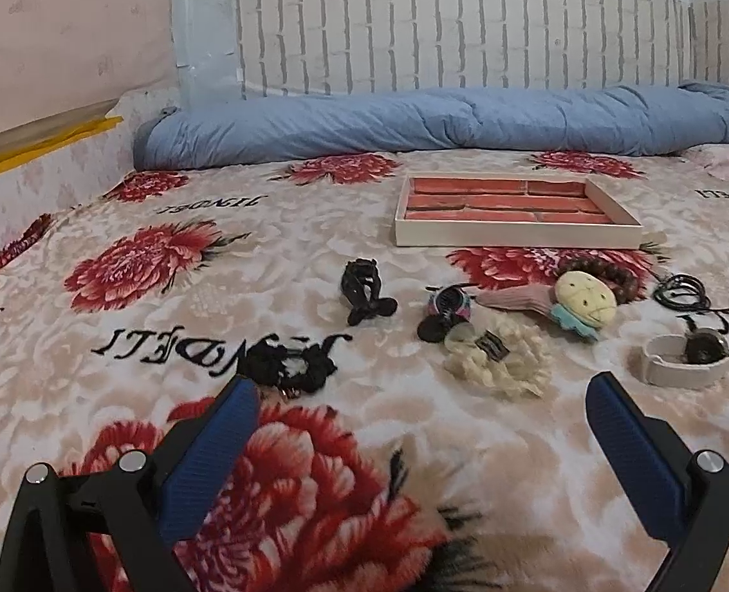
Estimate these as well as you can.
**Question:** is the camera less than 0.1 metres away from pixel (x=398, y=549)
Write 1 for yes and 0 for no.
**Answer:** 0

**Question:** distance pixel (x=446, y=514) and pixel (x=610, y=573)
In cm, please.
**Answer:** 10 centimetres.

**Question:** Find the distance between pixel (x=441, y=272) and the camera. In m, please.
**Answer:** 0.43 metres.

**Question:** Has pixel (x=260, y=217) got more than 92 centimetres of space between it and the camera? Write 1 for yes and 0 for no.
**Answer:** 0

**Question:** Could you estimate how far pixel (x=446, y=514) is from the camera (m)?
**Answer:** 0.19 metres.

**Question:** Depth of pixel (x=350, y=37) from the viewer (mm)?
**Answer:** 1197 millimetres.

